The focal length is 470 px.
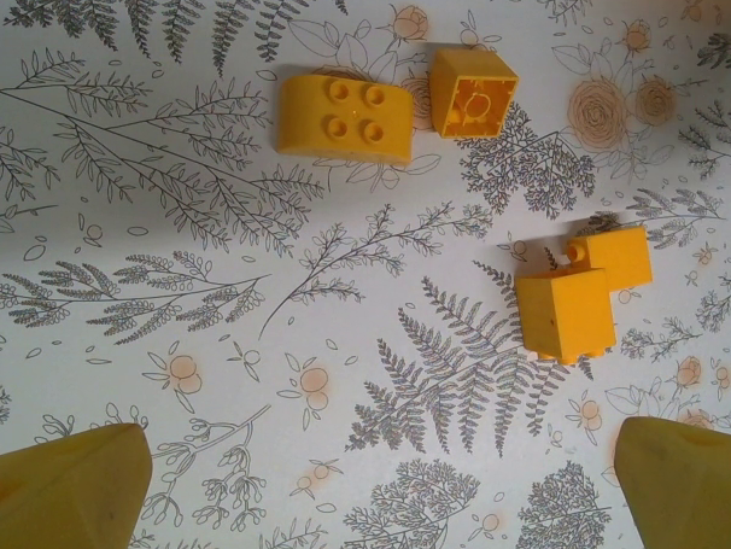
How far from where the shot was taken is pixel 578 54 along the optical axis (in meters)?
0.26

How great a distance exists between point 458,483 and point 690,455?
0.603 ft

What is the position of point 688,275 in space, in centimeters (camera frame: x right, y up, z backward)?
(19.3, -0.1, -27.6)

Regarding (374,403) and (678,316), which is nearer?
(374,403)

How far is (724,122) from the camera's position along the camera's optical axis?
0.28 metres

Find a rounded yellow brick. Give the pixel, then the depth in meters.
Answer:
(345,116), 0.203 meters

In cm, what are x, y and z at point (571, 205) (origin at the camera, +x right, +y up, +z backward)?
(11.3, 3.8, -25.5)

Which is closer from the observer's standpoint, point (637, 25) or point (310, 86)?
point (310, 86)

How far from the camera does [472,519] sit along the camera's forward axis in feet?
0.79

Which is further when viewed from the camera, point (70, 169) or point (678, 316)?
point (678, 316)

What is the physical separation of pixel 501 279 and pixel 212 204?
147 millimetres

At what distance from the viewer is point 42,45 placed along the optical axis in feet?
0.63

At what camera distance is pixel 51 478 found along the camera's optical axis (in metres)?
0.07

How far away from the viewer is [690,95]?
0.28 meters

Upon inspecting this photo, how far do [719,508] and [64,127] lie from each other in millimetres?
236

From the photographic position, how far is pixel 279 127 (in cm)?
21.3

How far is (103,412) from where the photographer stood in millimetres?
198

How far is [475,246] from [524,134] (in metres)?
0.07
